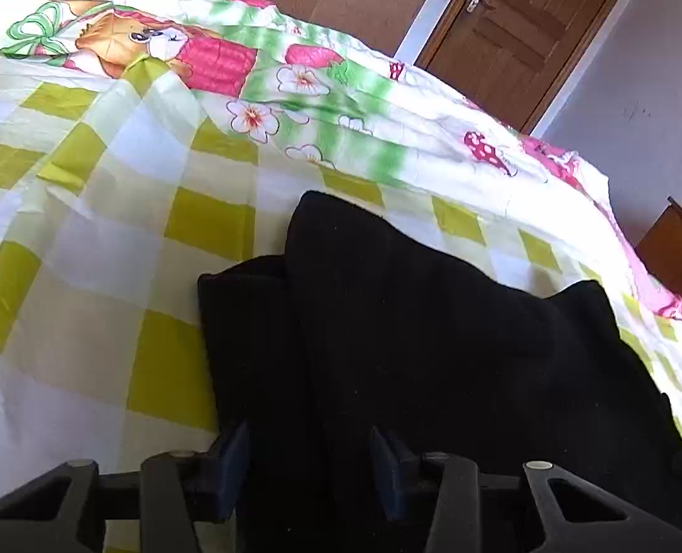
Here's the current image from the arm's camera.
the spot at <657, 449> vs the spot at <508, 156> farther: The spot at <508, 156>.
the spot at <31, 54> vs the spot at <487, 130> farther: The spot at <487, 130>.
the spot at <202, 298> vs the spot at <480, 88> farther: The spot at <480, 88>.
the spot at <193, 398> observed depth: 0.180 meters.
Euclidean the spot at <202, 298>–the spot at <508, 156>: 0.499 meters.
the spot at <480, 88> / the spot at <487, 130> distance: 2.064 meters.
